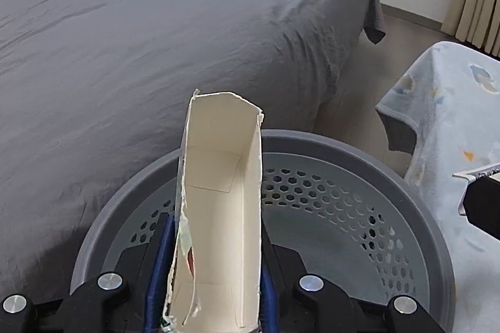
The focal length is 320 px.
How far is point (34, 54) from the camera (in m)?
0.411
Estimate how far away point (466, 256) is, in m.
0.182
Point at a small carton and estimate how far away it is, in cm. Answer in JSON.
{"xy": [213, 292], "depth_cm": 8.1}
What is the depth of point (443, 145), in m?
0.273
